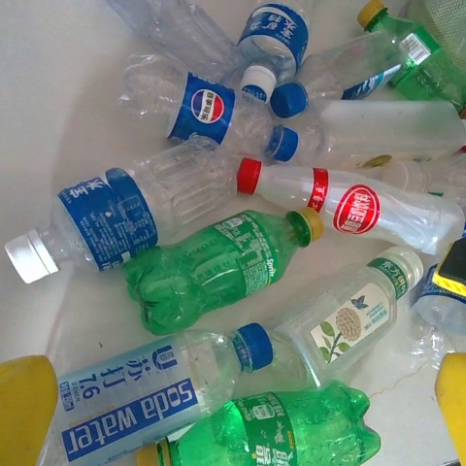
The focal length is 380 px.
If the arm must stay on the far side of the blue-labelled bottle at x=118, y=213 from the crushed green bottle at x=313, y=427, which side of the blue-labelled bottle at x=118, y=213 should it be on, right or left? -> left
A hand sweeping in sideways from the right side of the frame would come level with which one first, the blue-labelled bottle at x=118, y=213 or the crushed green bottle at x=313, y=427? -> the crushed green bottle
